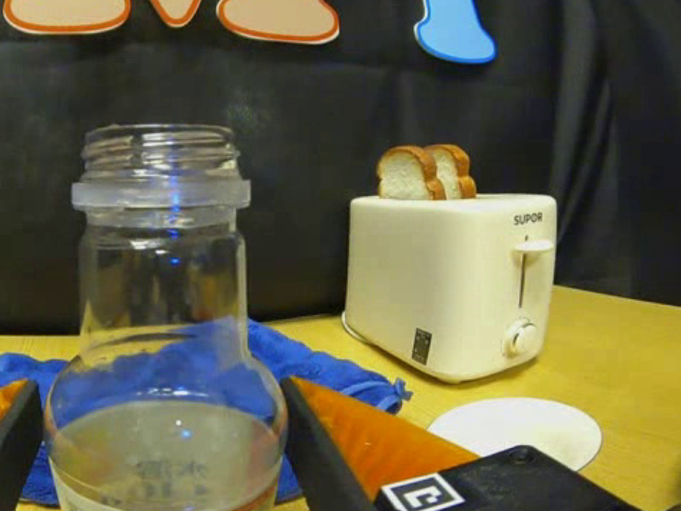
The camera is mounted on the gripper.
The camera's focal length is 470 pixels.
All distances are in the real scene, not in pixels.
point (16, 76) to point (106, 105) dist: 4 inches.
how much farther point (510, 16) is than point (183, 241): 19 inches.
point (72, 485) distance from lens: 4 inches.
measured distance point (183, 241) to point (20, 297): 16 inches.
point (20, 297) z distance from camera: 15 inches.
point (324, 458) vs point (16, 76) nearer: Point (324, 458).
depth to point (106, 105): 14 inches.
